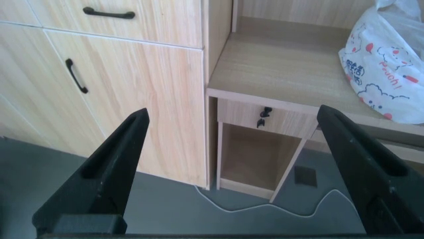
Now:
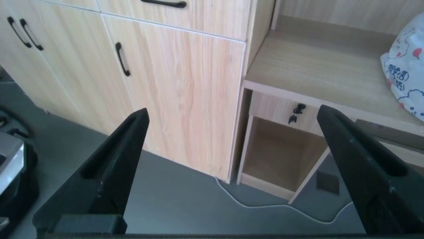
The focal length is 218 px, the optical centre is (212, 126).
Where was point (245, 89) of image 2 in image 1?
[210, 97]
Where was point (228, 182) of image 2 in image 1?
[208, 189]
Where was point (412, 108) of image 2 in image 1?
[370, 102]
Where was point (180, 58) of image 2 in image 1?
[138, 71]
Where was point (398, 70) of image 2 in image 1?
[355, 65]
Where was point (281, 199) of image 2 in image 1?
[262, 199]
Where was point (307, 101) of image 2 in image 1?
[273, 104]
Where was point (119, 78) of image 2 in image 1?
[76, 95]
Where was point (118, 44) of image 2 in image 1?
[68, 60]
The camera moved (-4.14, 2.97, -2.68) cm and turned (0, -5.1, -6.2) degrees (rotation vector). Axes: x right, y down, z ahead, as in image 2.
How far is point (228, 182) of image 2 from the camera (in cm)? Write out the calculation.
Match in image 1: (208, 189)
Lens distortion: small
With the camera's turn undone = (208, 189) rotated by (0, 5.1, 6.2) degrees = (221, 189)
Shift in x = 221 - 228 = -7 px, too small to triangulate
Depth ≈ 117.7 cm
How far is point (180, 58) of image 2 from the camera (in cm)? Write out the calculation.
Match in image 1: (138, 71)
Lens distortion: small
With the camera's turn undone = (138, 71) rotated by (0, 5.1, 6.2) degrees = (165, 66)
Shift in x = 165 - 180 = -15 px
Pixels from centre = 165 - 212 = -47 px
Depth = (focal length × move right - pixels from centre × move ahead) / shift = (218 × (-4.14) - (-47) × (-2.68)) / (-15) = (-902.52 - 125.96) / (-15) = -1028.48 / (-15) = 68.6 cm
